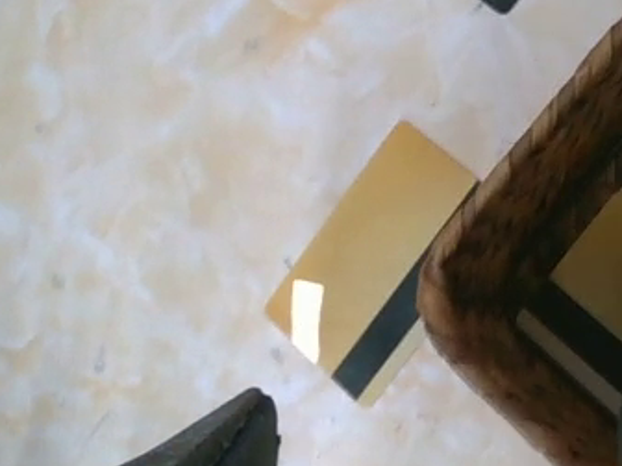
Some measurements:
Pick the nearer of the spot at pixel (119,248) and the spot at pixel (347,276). Between the spot at pixel (347,276) and the spot at pixel (119,248), the nearer to the camera turns out to be the spot at pixel (347,276).
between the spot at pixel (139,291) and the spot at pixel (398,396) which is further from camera Between the spot at pixel (139,291) and the spot at pixel (398,396), the object deeper in the scene is the spot at pixel (139,291).
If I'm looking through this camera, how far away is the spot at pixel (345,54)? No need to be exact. In camera coordinates, the spot at pixel (345,54) has a depth of 29 centimeters.
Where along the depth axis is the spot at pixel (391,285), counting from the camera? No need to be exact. Along the camera's viewing axis, the spot at pixel (391,285) is 27 centimeters out.
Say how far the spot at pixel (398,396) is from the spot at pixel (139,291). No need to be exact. The actual distance between the spot at pixel (398,396) and the spot at pixel (139,291) is close to 11 centimeters.
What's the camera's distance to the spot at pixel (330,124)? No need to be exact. Relative to the camera, the spot at pixel (330,124) sits at a depth of 29 centimeters.
